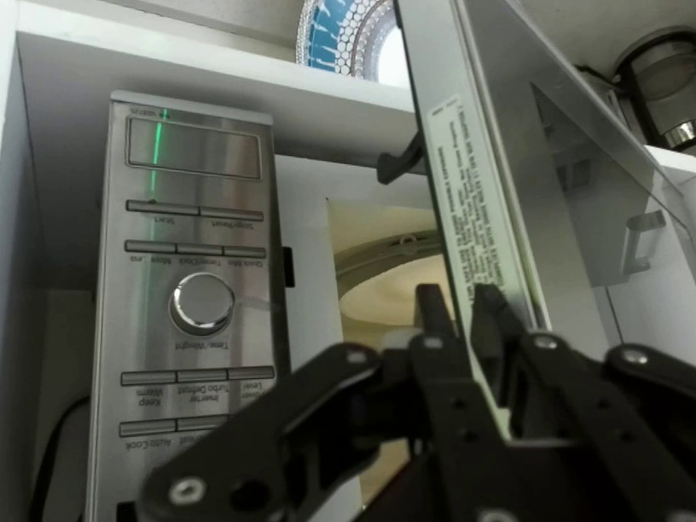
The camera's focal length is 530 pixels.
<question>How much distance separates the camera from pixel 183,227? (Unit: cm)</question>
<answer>Approx. 27.0 centimeters.</answer>
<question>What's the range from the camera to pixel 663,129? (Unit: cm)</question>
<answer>Approx. 103.6 centimeters.</answer>
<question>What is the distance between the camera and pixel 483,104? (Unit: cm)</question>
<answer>Approx. 19.5 centimeters.</answer>
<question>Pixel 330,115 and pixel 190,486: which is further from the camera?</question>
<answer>Pixel 330,115.</answer>
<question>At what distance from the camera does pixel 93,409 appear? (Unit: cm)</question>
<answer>Approx. 22.5 centimeters.</answer>
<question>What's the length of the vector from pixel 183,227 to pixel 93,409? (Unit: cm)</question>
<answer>Approx. 9.4 centimeters.</answer>
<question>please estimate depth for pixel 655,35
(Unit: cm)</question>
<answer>Approx. 103.7 centimeters.</answer>
